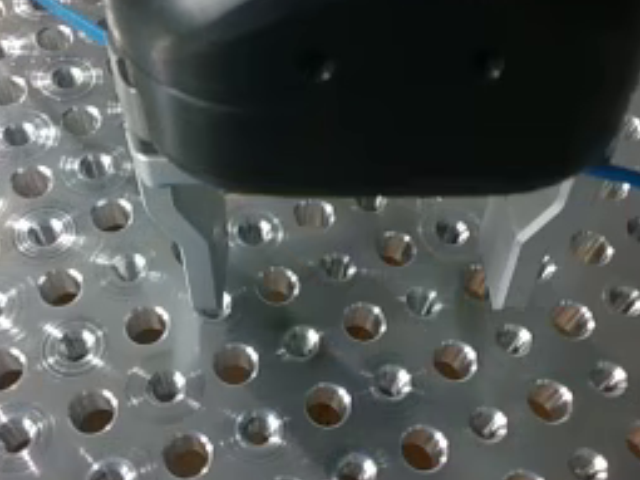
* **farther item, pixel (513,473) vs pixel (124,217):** pixel (124,217)
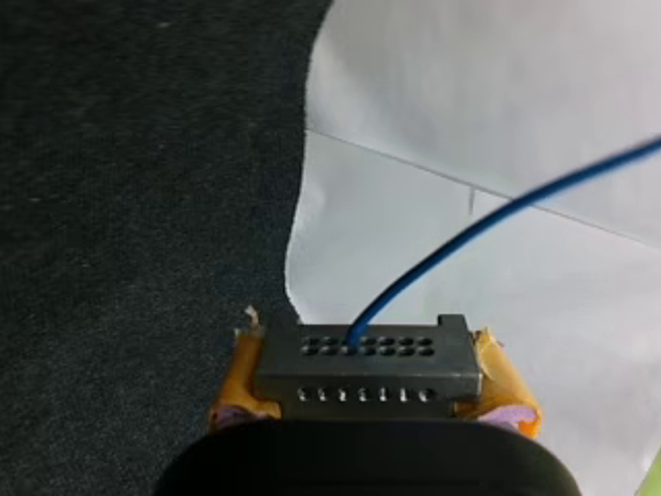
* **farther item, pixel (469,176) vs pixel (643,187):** pixel (469,176)
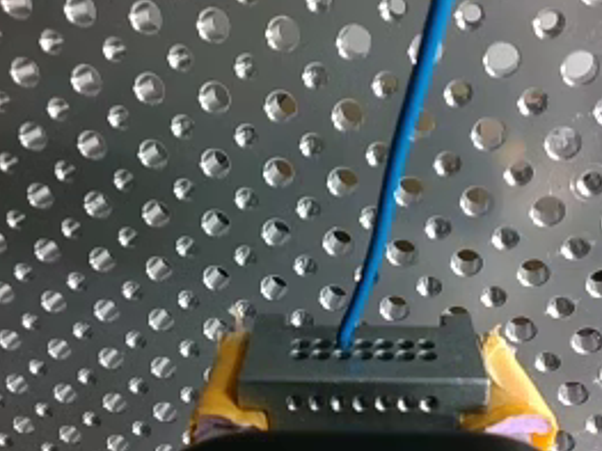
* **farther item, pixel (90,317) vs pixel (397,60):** pixel (90,317)
